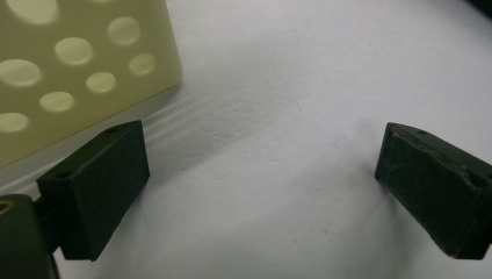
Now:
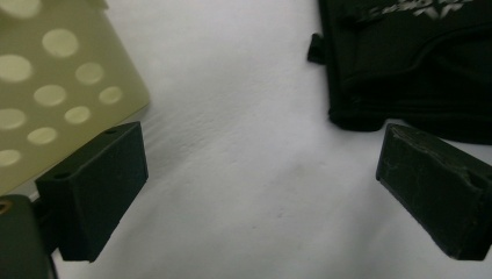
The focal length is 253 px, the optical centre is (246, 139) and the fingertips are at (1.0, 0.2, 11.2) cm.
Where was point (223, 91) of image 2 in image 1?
[266, 79]
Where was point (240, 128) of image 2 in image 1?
[284, 123]
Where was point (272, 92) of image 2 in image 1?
[321, 87]
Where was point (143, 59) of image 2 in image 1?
[178, 34]
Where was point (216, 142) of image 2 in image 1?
[255, 135]
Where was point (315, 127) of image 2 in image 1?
[366, 129]
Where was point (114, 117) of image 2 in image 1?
[141, 93]
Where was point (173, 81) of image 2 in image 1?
[209, 62]
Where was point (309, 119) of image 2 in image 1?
[361, 121]
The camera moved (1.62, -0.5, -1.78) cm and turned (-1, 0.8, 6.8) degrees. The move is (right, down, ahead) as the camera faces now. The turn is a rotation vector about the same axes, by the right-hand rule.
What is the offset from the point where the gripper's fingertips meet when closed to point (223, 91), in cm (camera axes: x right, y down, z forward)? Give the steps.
Same point in image 1: (266, 79)
Lens distortion: small
With the camera's turn undone = (266, 79) rotated by (1, -0.8, -6.8) degrees = (255, 73)
Disparity in x = 255 - 223 = 32 px
Pixels from centre = 255 - 246 = 9 px
Depth = (focal length · move right - pixels from centre · move ahead) / disparity = (253 · 1.62 - 9 · (-1.78)) / 32 = (409.86 - (-16.02)) / 32 = 425.88 / 32 = 13.3 cm
Right of the camera = (x - centre x) · depth / focal length = (223 - 246) · 13.3 / 253 = -1.2 cm
Down from the camera = (y - centre y) · depth / focal length = (91 - 139) · 13.3 / 253 = -2.5 cm
Offset = (right, down, depth) - fingertips = (-1.2, -2.5, 13.3) - (1.0, 0.2, 11.2) = (-2.2, -2.7, 2.1) cm
Would closing now pinch that exact spot? no
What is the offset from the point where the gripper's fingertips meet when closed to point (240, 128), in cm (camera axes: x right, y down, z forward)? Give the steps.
Same point in image 1: (284, 123)
Lens distortion: small
With the camera's turn undone = (284, 123) rotated by (1, -0.8, -6.8) degrees = (278, 114)
Disparity in x = 278 - 240 = 38 px
Pixels from centre = 278 - 246 = 32 px
Depth = (focal length · move right - pixels from centre · move ahead) / disparity = (253 · 1.62 - 32 · (-1.78)) / 38 = (409.86 - (-56.96)) / 38 = 466.82 / 38 = 12.3 cm
Right of the camera = (x - centre x) · depth / focal length = (240 - 246) · 12.3 / 253 = -0.3 cm
Down from the camera = (y - centre y) · depth / focal length = (128 - 139) · 12.3 / 253 = -0.5 cm
Offset = (right, down, depth) - fingertips = (-0.3, -0.5, 12.3) - (1.0, 0.2, 11.2) = (-1.3, -0.7, 1.1) cm
Would closing now pinch that exact spot? maybe
